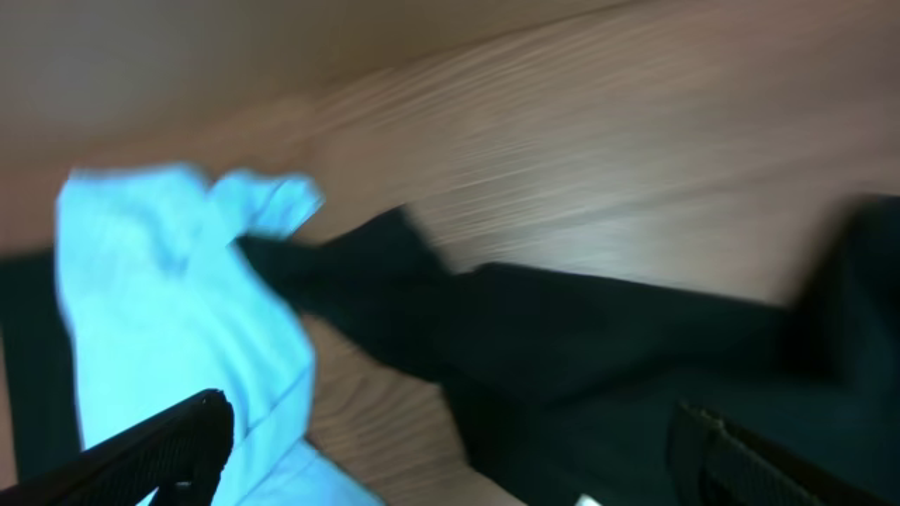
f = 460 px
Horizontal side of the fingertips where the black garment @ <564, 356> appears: right
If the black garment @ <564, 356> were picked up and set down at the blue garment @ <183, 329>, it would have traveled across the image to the left.
